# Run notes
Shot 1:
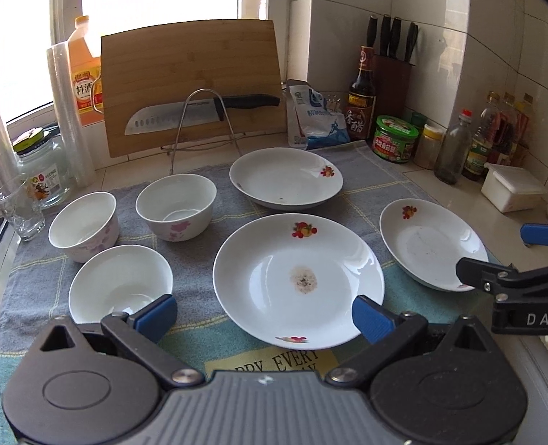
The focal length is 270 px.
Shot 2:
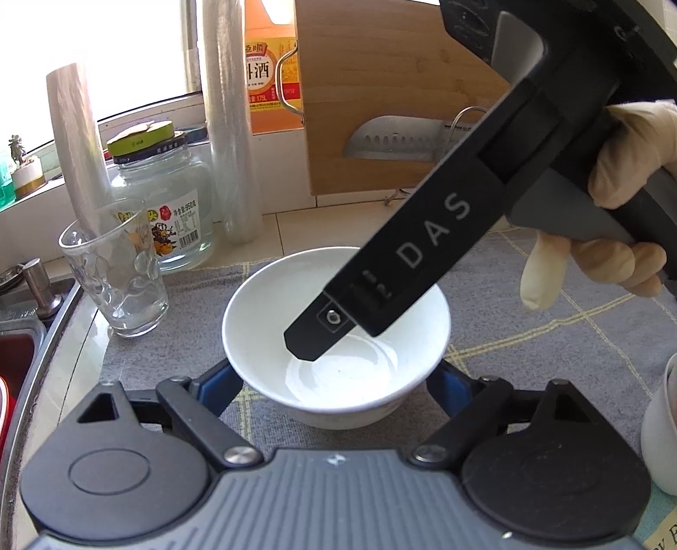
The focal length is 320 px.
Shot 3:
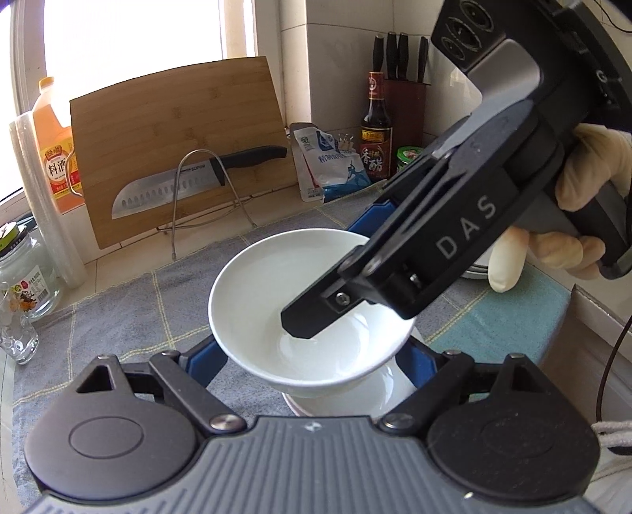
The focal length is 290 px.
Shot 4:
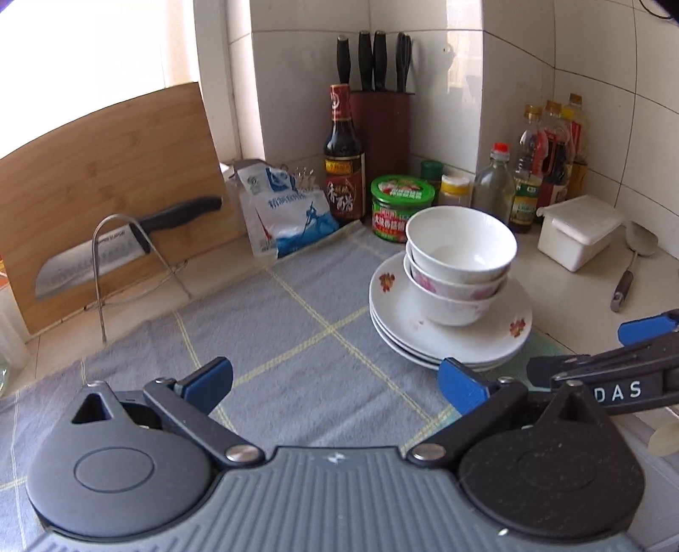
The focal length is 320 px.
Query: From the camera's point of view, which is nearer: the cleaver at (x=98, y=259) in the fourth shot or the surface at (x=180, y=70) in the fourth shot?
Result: cleaver at (x=98, y=259) in the fourth shot
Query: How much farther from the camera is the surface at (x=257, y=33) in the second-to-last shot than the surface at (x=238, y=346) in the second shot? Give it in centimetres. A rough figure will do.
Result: 34
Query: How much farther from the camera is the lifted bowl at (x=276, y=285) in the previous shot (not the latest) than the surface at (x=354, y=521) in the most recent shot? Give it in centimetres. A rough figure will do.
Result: 15
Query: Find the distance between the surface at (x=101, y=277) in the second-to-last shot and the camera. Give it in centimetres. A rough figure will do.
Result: 39
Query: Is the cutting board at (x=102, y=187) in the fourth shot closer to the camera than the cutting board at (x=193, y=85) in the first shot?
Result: yes
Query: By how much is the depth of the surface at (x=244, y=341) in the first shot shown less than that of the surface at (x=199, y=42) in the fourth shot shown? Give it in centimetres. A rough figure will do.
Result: 16
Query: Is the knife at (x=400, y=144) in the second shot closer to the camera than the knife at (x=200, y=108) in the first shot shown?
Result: yes
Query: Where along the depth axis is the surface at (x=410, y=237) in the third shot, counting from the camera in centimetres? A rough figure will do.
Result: 7
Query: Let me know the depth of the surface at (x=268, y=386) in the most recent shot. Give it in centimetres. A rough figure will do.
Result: 30
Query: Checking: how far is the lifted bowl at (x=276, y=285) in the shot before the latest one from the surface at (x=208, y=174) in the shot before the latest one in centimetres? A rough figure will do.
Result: 31
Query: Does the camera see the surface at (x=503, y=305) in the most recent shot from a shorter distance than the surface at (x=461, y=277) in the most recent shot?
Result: no
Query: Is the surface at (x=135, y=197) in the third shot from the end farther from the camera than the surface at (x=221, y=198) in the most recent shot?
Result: no
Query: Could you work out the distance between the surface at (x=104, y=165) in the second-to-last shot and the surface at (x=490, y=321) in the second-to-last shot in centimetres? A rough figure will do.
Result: 56
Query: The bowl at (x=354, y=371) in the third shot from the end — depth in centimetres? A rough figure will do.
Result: 16
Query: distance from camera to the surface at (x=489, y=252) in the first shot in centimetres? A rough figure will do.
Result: 35
